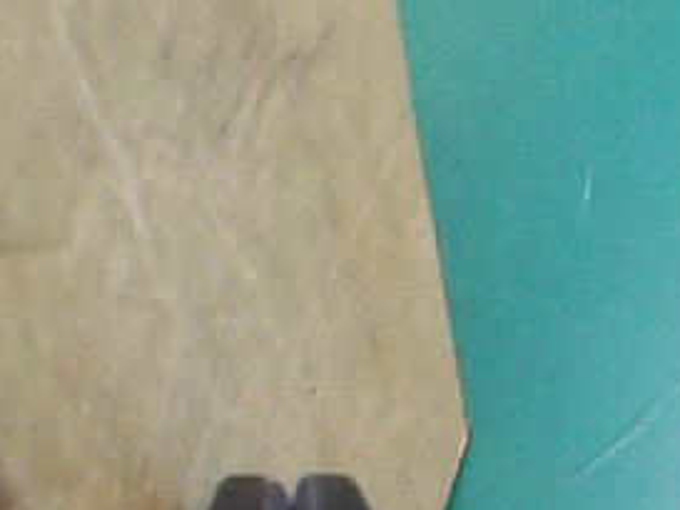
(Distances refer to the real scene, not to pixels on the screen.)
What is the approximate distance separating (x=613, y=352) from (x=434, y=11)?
0.104m

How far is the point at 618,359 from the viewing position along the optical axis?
0.816 feet

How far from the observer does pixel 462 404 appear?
248 mm

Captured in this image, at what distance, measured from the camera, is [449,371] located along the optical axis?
235mm

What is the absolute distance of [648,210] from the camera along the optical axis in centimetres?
26.2

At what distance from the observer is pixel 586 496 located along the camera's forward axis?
23.8 centimetres

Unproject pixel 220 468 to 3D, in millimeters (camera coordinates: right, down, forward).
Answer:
(-12, 22, 124)

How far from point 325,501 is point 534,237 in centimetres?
16.5

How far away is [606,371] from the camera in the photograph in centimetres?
24.8

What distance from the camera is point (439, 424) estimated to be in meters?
0.228

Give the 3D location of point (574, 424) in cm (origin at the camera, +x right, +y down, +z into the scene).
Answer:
(4.6, 3.3, 24.5)

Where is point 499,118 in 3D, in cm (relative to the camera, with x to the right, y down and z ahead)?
(3.7, -3.2, 28.6)

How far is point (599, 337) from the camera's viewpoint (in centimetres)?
25.2

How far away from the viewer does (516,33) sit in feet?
0.971
